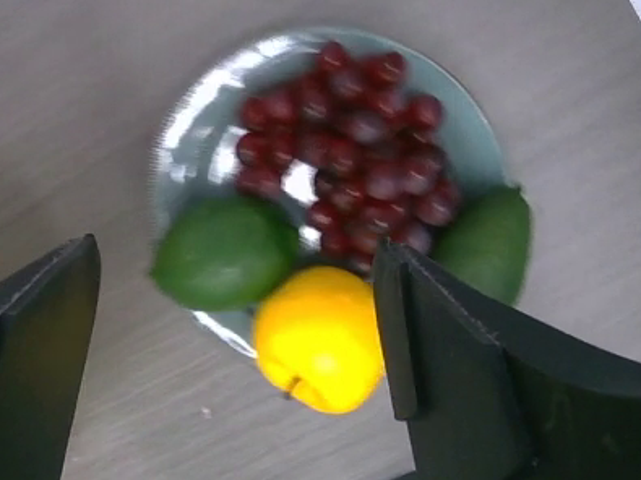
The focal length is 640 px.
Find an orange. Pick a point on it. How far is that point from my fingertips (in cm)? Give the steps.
Where the fingertips would meet: pixel (237, 254), depth ≈ 14.9 cm
Orange: pixel (320, 342), depth ≈ 33.0 cm
Ahead = object depth − fingertip depth = 33.0 − 14.9 = 18.1 cm
Right of the fingertips ≈ 4.0 cm
Down from the fingertips ≈ 6.8 cm
Straight-line distance = √(ahead² + right² + down²) = √(18.1² + 4.0² + 6.8²) = 19.7 cm
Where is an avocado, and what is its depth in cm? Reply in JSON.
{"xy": [223, 252], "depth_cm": 34.9}
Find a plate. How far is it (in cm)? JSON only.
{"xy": [190, 137], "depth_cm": 39.7}
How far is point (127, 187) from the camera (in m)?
0.43
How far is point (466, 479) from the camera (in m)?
0.09
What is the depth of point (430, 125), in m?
0.34
